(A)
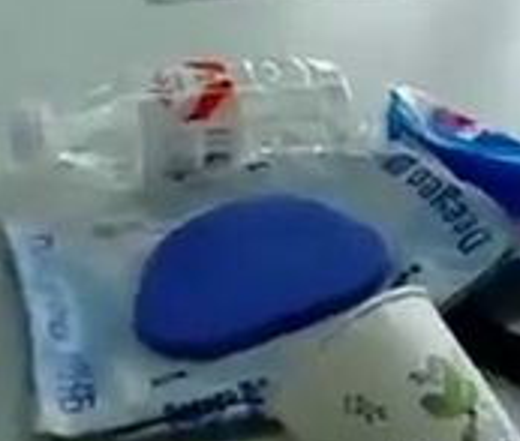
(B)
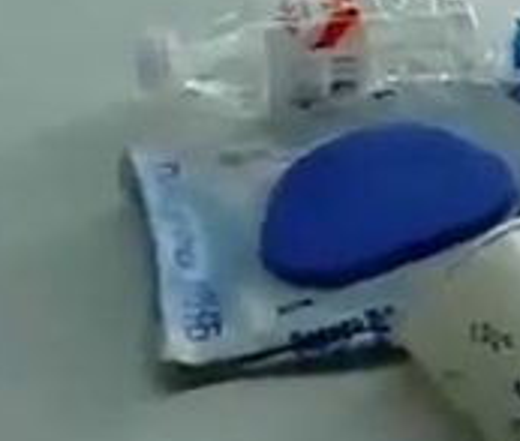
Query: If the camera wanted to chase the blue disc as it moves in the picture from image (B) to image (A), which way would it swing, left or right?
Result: left
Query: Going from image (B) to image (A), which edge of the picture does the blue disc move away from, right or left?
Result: right
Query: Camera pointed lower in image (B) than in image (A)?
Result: yes
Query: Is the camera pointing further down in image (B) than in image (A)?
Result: yes
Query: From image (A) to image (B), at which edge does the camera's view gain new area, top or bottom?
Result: bottom
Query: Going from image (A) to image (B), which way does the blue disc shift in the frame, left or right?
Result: right
